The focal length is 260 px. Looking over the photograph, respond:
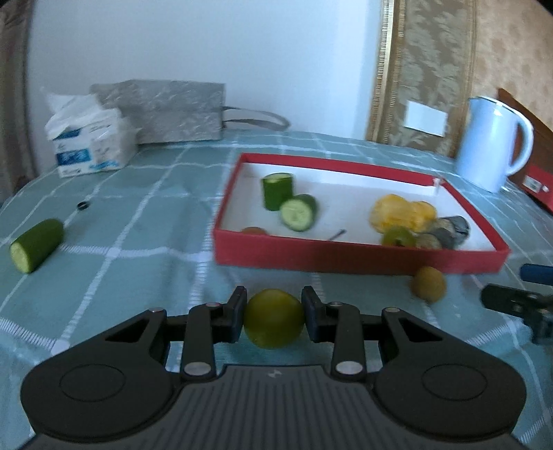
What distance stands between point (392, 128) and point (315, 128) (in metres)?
0.247

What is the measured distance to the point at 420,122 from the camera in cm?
68.8

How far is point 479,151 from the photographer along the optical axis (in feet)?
1.523

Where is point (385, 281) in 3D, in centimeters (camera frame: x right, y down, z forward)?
(9.3, 4.2, 20.0)

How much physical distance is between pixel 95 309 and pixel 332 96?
2.646 ft

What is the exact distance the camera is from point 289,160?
338 mm

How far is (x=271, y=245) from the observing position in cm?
18.7

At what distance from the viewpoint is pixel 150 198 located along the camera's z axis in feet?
0.920

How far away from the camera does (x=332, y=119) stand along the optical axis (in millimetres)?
759

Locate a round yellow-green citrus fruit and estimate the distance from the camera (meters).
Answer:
(274,318), 0.123 meters

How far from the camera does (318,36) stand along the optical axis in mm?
608

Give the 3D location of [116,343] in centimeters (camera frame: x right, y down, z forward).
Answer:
(-4.8, 3.4, 6.3)

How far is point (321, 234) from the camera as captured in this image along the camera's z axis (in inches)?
9.66

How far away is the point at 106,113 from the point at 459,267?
0.507m

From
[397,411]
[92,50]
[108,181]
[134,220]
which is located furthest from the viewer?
[92,50]

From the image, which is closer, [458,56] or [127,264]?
[127,264]

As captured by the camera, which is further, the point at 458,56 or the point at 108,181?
the point at 458,56

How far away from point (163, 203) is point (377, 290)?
0.236 metres
